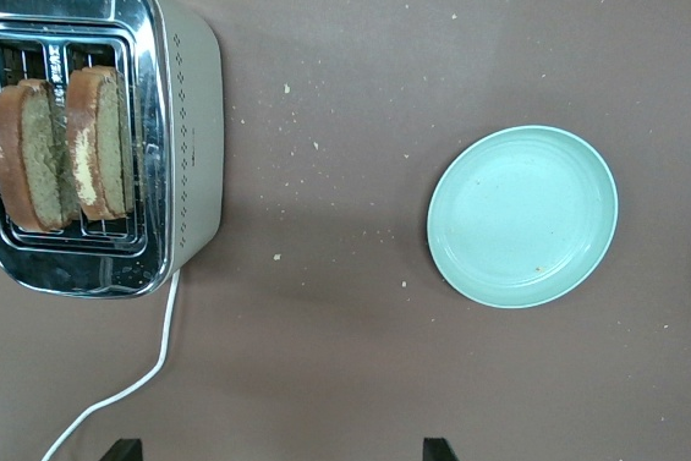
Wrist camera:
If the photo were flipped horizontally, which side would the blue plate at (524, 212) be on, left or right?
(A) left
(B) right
A
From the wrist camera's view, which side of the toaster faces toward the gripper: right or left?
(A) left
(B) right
B
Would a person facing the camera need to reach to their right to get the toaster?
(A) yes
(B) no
A
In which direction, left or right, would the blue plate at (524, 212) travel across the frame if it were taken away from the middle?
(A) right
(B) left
A
